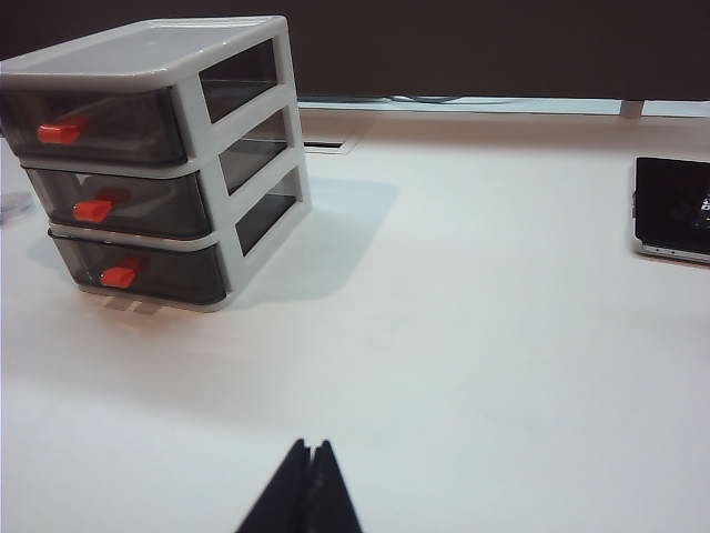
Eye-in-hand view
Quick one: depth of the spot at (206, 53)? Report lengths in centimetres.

29 cm

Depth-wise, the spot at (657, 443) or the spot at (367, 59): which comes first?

the spot at (657, 443)

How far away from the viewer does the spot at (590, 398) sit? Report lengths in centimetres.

26 cm

